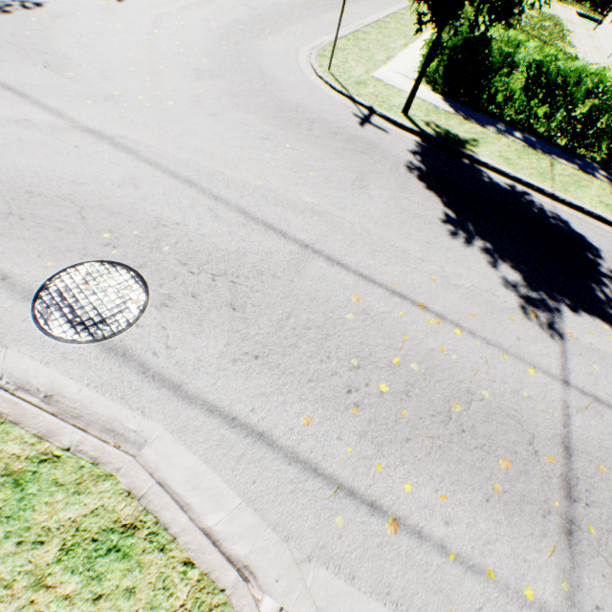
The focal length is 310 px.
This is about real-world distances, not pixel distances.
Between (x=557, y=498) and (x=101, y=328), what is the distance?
5320 millimetres

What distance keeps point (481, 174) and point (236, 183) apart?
5.94 meters

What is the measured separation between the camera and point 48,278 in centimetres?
352

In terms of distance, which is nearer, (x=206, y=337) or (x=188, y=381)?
(x=188, y=381)

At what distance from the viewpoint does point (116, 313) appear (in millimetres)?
3477

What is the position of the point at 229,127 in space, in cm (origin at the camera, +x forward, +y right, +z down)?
(611, -152, -356)

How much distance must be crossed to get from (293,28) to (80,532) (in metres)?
13.9

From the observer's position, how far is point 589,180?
829 cm

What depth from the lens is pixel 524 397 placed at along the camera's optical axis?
158 inches

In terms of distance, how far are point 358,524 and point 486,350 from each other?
2.90 metres

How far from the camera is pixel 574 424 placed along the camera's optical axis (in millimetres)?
3943

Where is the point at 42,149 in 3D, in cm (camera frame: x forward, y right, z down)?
(465, -401, -238)

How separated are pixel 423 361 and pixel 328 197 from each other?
3.30 meters

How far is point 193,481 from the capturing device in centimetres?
274

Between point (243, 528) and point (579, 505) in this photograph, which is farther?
point (579, 505)

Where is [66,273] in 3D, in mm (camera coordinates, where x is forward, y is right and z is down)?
(3600, -2818, -377)

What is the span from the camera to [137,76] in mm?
6457

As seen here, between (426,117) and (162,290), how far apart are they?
8395mm

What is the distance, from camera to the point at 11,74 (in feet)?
18.3

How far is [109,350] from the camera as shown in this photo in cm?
324

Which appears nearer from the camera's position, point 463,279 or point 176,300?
point 176,300

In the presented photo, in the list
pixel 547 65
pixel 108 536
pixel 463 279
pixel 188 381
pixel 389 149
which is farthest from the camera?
pixel 547 65

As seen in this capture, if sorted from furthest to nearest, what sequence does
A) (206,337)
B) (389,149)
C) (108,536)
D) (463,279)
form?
(389,149) → (463,279) → (206,337) → (108,536)
